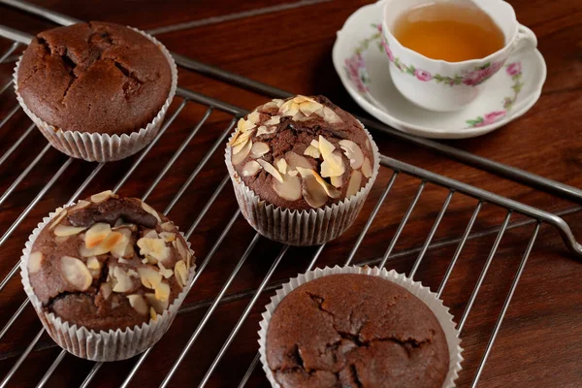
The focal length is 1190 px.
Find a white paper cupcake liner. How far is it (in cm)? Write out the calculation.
Position in the image: (92, 338)
Endpoints: (22, 285), (158, 339)
Span in the image = sqrt((158 - 22)**2 + (339 - 285)**2) = 146 px
Physical span ~ 6.0 cm
Distance from the camera = focal length * physical span / span in the image = 1190 * 6.0 / 146 = 48.9 cm
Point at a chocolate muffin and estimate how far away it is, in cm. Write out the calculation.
Position in the image: (109, 263)
Endpoints: (29, 271), (190, 257)
Span in the image = sqrt((190 - 29)**2 + (271 - 257)**2) = 162 px
Physical span ~ 6.6 cm
Distance from the camera = focal length * physical span / span in the image = 1190 * 6.6 / 162 = 48.5 cm
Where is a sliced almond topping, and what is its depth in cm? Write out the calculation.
Position in the image: (76, 273)
Endpoints: (61, 257), (88, 287)
Span in the image = sqrt((88 - 61)**2 + (287 - 257)**2) = 40 px
Physical span ~ 1.6 cm
Distance from the camera = focal length * physical span / span in the image = 1190 * 1.6 / 40 = 47.6 cm
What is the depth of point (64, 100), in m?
0.55
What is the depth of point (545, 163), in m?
0.60
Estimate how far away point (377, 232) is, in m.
0.56
